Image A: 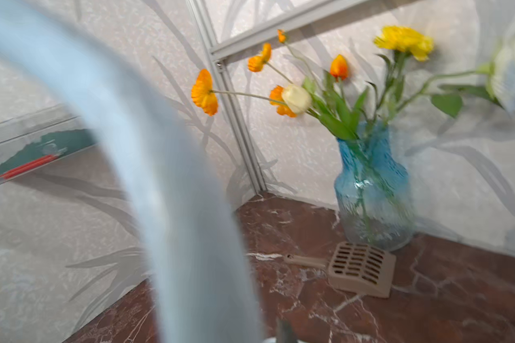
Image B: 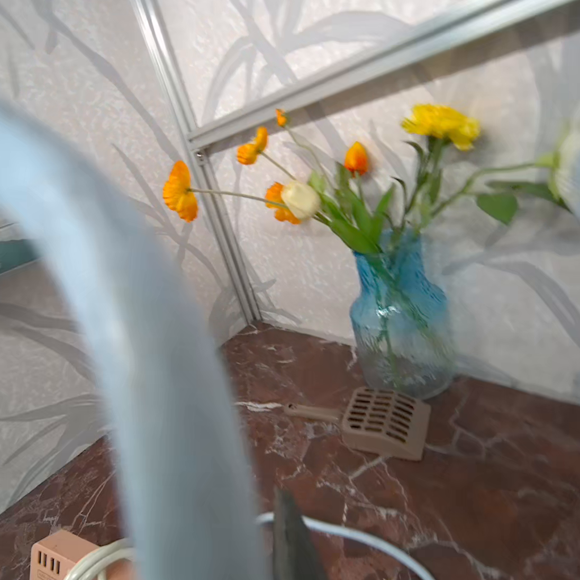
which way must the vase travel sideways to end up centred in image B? left
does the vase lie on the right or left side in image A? right
